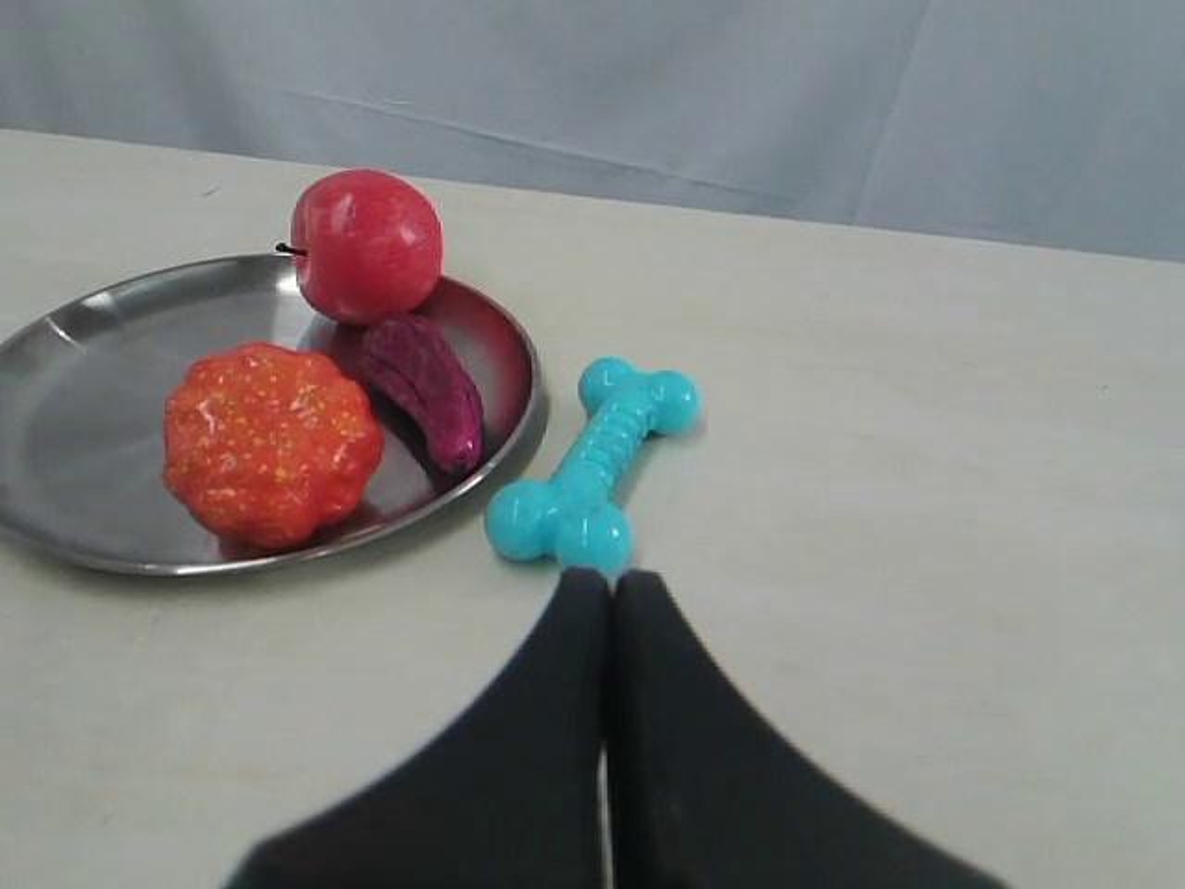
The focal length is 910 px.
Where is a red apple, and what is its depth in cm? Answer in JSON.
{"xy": [367, 245], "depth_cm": 46.1}
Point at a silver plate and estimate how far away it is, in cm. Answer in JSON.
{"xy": [87, 375], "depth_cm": 44.8}
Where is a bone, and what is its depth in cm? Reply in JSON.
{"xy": [561, 517], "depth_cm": 35.4}
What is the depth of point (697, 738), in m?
0.077
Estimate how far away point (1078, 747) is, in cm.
31.1
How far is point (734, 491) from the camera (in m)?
0.410
